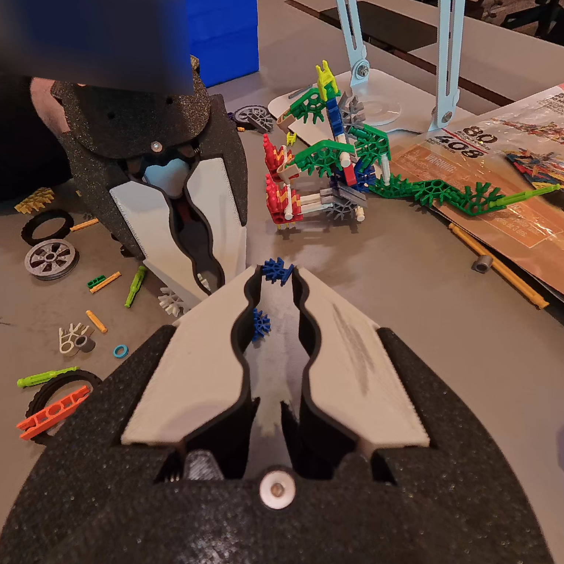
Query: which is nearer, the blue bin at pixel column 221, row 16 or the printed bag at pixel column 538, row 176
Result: The printed bag.
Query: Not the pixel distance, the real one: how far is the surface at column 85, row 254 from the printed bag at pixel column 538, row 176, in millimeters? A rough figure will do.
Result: 394 mm.
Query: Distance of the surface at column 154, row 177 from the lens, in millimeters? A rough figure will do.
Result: 188 mm.
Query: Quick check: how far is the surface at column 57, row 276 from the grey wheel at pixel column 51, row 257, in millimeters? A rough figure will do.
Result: 22 mm.
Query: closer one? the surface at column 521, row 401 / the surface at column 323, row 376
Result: The surface at column 323, row 376.
